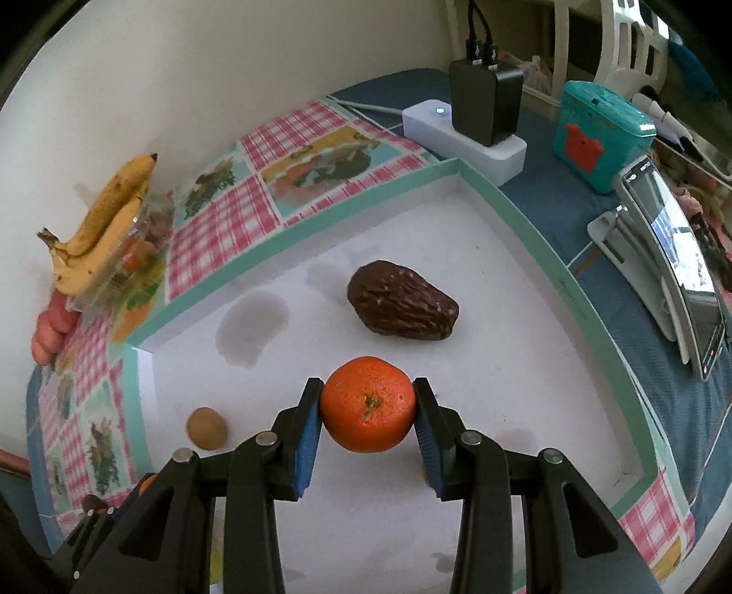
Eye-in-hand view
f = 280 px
Prompt: Rotate the picture 90 degrees clockwise. Does the dark wrinkled fruit at [392, 299] end up above or below the small brown fruit at [207, 430]?
Response: below

Prompt: Moving the white tray at [522, 376] away from the photo's centre by pushing: which side is the pusher on, left or right?
Response: left

Prompt: If this photo were flipped vertically, top to bottom, would the dark wrinkled fruit at [392, 299] be on the left or right side of the small brown fruit at [207, 430]?
Response: right

Prompt: If rows were numbered upward starting from the bottom edge, which of the dark wrinkled fruit at [392, 299] or the small brown fruit at [207, 430] would be in a lower-numbered row?
Response: the small brown fruit

Prompt: After a quarter turn clockwise of the image, which of the dark wrinkled fruit at [392, 299] or the small brown fruit at [207, 430] lies closer to the right edge?
Response: the dark wrinkled fruit

